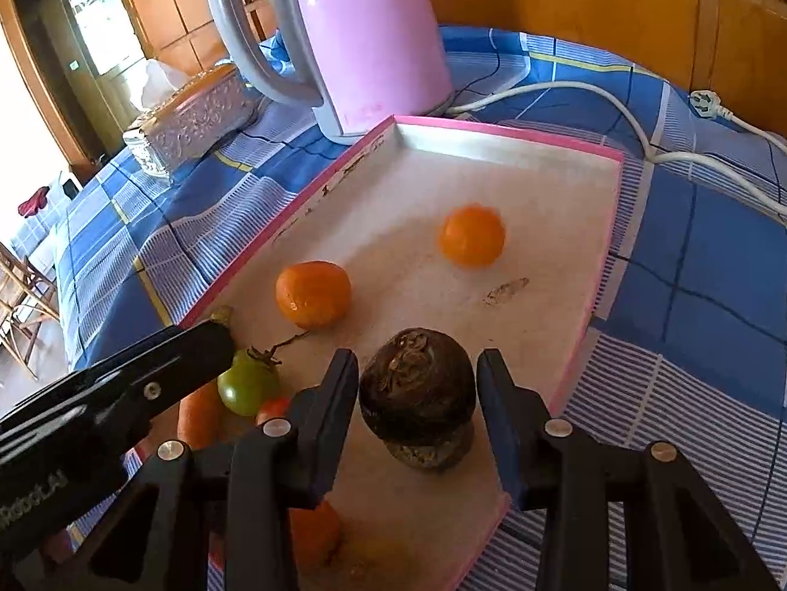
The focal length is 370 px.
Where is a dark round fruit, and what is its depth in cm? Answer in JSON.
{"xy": [416, 388], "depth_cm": 9.8}
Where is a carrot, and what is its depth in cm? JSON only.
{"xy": [198, 426], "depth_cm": 14.3}
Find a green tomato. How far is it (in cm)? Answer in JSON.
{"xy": [251, 380], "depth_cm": 14.9}
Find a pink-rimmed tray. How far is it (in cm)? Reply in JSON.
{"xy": [372, 213], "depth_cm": 25.1}
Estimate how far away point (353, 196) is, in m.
0.27
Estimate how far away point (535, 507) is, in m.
0.06
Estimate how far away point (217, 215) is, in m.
0.32
